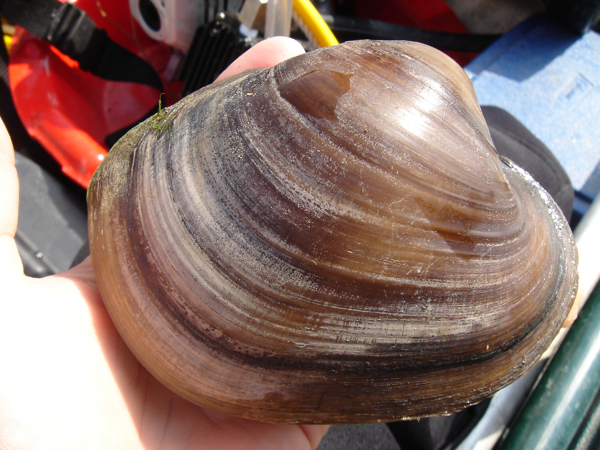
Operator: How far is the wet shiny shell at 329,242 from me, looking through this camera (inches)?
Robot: 4.2
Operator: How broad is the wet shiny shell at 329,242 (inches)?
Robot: 4.8
